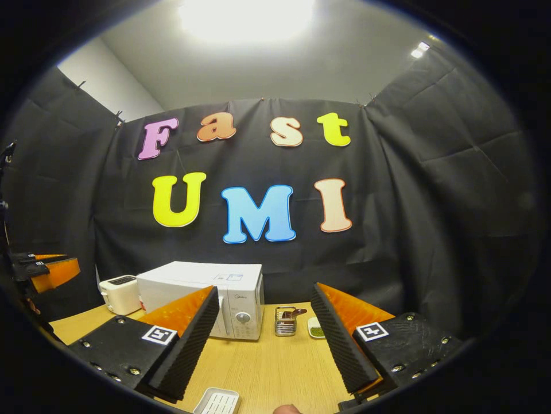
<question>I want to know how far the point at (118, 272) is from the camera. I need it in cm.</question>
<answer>Its depth is about 72.2 centimeters.</answer>
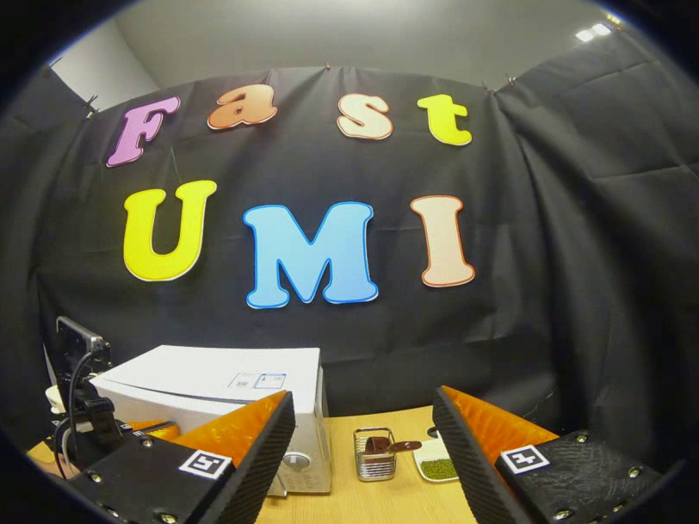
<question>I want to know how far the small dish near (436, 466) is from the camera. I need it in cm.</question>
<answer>Its depth is about 34.8 centimeters.</answer>
